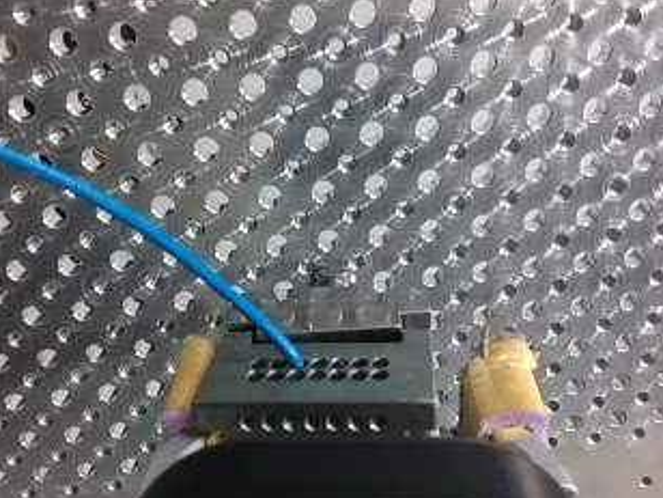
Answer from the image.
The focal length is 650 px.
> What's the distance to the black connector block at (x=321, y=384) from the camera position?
11.2 centimetres
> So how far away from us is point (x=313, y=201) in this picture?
24.3 centimetres
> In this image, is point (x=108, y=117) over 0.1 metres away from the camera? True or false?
true
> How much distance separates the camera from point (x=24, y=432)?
28.2 centimetres
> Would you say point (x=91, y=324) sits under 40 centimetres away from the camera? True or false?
true
